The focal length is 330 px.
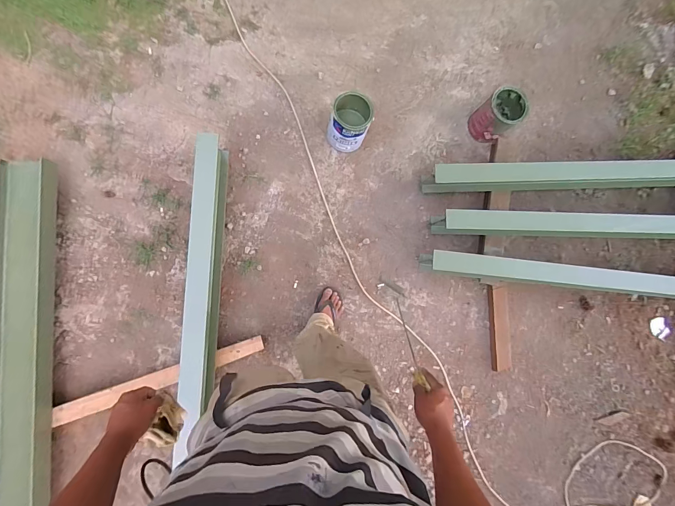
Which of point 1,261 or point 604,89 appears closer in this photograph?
point 1,261

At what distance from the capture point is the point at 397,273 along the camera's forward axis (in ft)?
4.733

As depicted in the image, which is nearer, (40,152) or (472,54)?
(40,152)

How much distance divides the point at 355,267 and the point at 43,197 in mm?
1186

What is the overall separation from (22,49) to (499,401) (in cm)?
254.7

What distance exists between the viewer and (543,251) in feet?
5.013

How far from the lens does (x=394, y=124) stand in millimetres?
1503

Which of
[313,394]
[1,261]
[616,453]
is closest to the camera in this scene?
[313,394]

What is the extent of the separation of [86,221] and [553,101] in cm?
217.1

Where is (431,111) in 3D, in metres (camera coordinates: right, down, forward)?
(0.431, -0.652, 1.520)

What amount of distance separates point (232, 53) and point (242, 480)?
1670mm

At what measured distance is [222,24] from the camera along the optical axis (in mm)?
1507

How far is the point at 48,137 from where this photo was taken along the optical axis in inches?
53.56

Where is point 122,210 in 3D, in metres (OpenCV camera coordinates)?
(-0.874, -0.172, 1.344)

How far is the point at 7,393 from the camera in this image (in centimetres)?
110.8

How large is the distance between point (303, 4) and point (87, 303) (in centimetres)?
162.9

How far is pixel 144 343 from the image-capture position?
1.287 meters

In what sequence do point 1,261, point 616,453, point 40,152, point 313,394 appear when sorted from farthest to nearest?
point 616,453
point 40,152
point 1,261
point 313,394

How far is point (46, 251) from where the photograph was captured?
1205 millimetres

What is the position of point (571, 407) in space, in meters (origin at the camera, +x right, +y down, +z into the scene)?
(1.051, 0.697, 1.487)

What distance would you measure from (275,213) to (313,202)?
0.540ft

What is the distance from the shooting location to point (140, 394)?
0.619 m

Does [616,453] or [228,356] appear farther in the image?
[616,453]
